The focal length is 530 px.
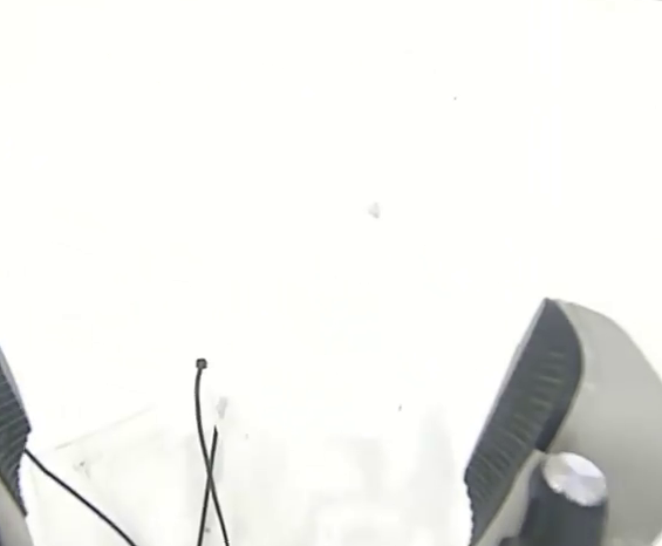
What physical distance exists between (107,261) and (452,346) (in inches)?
8.05

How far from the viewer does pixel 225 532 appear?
9.61 inches

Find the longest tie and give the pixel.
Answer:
(205, 506)

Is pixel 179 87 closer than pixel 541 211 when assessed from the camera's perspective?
No

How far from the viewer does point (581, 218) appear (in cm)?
29.0

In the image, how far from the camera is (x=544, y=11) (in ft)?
1.111

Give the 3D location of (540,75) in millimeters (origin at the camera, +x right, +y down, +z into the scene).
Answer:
(116, -111, 323)

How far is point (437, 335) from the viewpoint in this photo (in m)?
0.275

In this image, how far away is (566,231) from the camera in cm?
28.9

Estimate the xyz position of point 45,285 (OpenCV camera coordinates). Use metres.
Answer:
(-0.178, 0.008, 0.301)

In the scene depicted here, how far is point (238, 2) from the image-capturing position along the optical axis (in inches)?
14.63

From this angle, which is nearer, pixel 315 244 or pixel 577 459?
pixel 577 459

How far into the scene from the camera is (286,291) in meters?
0.289

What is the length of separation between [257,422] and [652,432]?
0.672 ft

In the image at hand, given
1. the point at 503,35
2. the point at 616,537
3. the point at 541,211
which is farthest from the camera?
the point at 503,35

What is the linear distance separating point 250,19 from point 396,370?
26.1 centimetres

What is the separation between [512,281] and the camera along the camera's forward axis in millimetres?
282

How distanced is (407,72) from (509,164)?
87 mm
